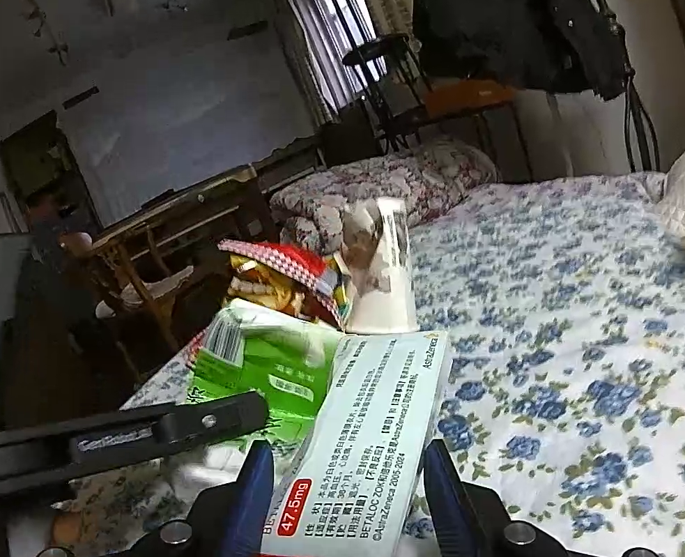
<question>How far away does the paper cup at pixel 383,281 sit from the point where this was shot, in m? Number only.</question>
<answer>0.246</answer>
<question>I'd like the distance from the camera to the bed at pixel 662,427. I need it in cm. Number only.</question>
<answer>12.5</answer>
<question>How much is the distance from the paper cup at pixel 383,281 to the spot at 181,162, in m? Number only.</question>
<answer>3.381</answer>
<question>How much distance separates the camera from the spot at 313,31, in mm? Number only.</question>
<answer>2972</answer>
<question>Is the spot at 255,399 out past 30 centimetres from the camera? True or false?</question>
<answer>False.</answer>
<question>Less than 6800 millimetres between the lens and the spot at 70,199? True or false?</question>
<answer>True.</answer>
